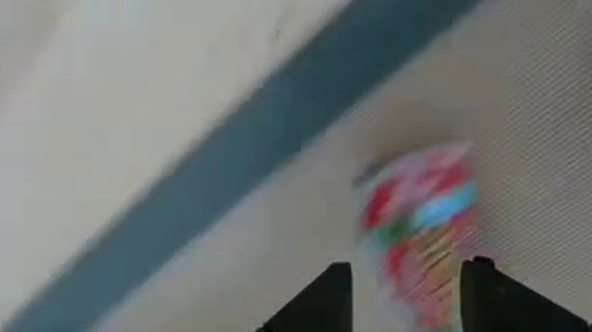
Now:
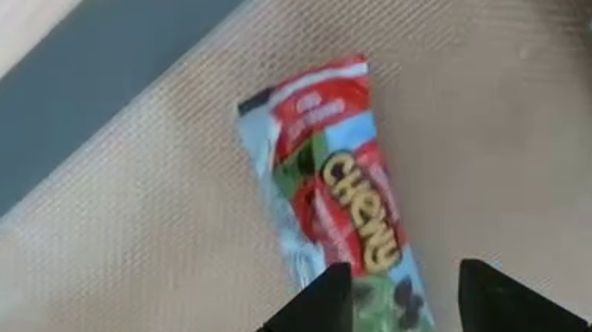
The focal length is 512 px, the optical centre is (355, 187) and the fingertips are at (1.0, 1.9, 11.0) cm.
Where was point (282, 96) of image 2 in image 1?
[388, 175]
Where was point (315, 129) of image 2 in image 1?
[413, 202]
